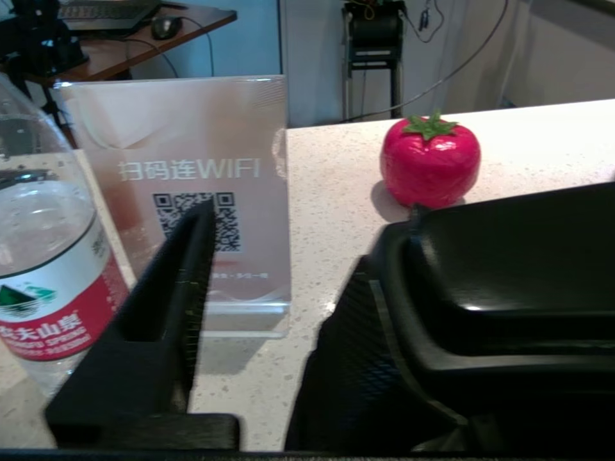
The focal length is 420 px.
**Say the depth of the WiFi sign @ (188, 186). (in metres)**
Approx. 0.221 meters.

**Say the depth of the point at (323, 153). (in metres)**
Approx. 0.454 meters.

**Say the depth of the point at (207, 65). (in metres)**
Approx. 1.498 meters.

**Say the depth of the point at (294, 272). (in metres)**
Approx. 0.316 meters.

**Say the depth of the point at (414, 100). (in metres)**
Approx. 1.621 meters.

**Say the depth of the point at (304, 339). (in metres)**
Approx. 0.270 meters.

